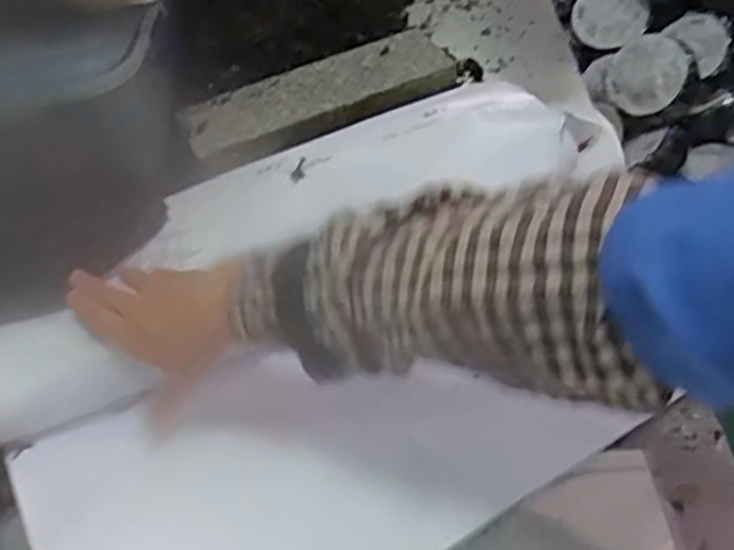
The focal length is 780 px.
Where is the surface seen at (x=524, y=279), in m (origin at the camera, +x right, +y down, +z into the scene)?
(0.069, 0.002, 0.337)

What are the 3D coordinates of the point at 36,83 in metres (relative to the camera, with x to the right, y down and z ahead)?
(-0.304, -0.176, 0.728)

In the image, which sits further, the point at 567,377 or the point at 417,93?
the point at 417,93

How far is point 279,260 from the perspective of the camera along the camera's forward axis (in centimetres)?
45.3

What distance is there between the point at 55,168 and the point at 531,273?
1.927ft

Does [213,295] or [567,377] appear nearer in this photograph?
[567,377]

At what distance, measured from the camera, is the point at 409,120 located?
74.7 cm

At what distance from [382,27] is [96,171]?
390 millimetres

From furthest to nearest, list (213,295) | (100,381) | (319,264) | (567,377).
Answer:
(100,381) → (213,295) → (319,264) → (567,377)

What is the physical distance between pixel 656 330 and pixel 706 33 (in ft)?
4.840

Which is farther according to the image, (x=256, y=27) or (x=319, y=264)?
(x=256, y=27)

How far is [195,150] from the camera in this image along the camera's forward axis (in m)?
0.800

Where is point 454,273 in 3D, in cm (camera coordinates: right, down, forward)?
(4.1, -0.1, 36.3)

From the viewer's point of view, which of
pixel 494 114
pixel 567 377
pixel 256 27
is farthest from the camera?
pixel 256 27

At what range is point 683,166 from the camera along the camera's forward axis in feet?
5.068

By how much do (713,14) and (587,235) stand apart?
1.451 m

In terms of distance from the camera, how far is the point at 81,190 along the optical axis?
78.8 centimetres

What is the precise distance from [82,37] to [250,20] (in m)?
0.237

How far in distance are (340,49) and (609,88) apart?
83.5cm

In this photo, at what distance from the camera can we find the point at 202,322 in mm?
491

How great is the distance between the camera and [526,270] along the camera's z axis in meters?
0.337

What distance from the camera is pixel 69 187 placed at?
2.575 feet

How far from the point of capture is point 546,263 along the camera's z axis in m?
0.334
